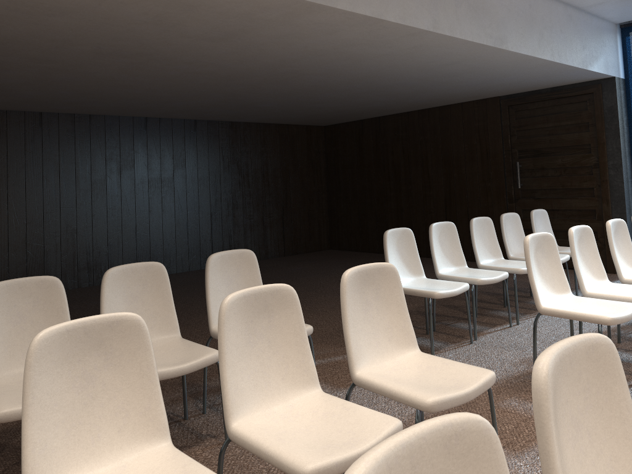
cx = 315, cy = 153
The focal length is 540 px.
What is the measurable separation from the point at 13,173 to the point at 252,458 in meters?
6.01

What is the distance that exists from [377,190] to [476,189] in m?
2.04

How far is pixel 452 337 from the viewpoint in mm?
4359

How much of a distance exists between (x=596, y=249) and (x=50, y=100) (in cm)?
604

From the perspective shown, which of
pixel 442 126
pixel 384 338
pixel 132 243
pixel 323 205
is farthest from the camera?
pixel 323 205

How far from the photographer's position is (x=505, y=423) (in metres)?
2.80

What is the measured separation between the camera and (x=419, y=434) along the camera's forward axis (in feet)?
2.69

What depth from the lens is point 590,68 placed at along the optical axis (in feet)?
20.6

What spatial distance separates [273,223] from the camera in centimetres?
984

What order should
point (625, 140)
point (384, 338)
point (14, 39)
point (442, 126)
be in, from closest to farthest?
point (384, 338)
point (14, 39)
point (625, 140)
point (442, 126)

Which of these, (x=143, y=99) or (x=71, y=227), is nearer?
(x=143, y=99)

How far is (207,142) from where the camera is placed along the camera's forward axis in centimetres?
908

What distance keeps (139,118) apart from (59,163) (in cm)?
136

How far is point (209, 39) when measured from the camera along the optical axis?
426 cm

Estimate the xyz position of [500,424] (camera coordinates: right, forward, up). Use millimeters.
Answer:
(953, 2790, -1400)

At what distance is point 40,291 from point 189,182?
6208mm

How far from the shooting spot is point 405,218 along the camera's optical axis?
30.4 feet

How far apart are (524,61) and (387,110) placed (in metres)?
3.45

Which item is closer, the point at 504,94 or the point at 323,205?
the point at 504,94

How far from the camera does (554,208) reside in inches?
290

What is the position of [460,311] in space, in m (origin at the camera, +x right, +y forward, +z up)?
(1.39, 5.19, -1.52)

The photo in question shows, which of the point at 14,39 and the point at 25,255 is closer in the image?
the point at 14,39

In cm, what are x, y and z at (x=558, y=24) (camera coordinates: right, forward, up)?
(262, 583, 139)
